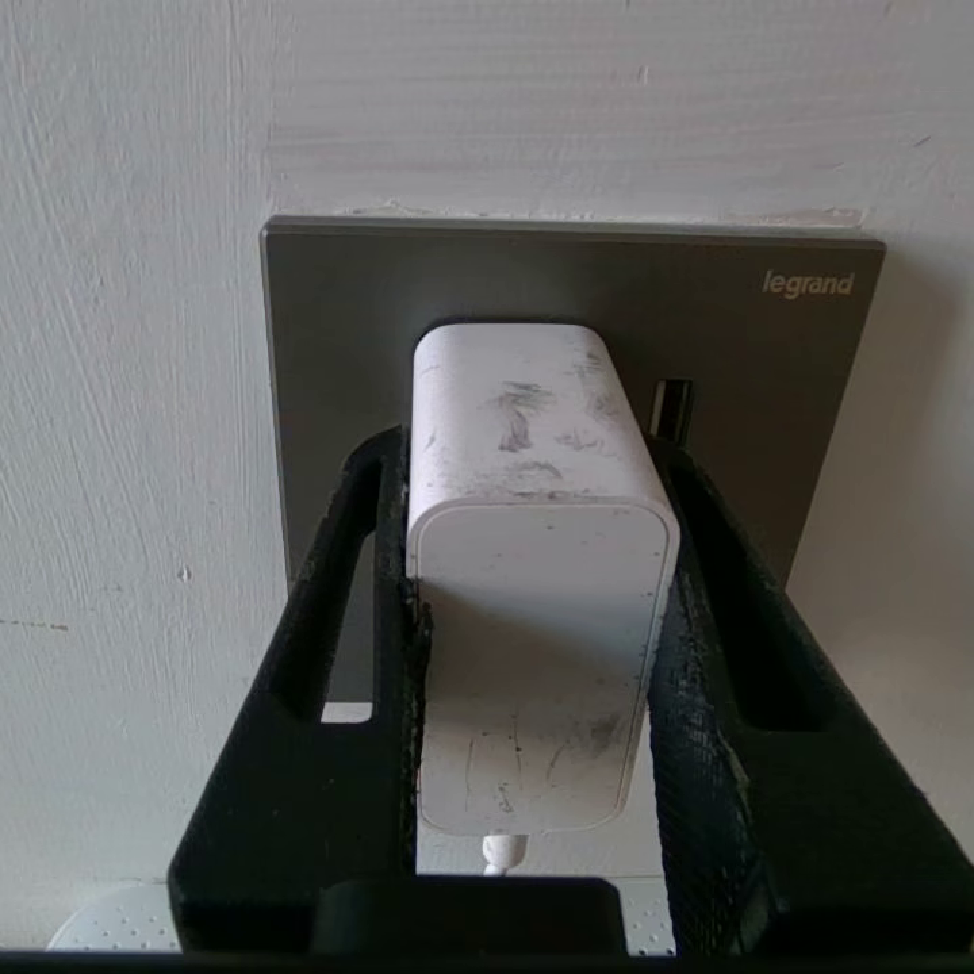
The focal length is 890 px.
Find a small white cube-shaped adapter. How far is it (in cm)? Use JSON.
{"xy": [543, 525], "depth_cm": 9.5}
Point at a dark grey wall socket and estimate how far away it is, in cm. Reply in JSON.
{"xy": [723, 309], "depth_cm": 12.8}
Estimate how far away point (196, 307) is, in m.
0.136
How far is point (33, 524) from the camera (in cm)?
15.7
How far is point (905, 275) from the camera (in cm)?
13.7
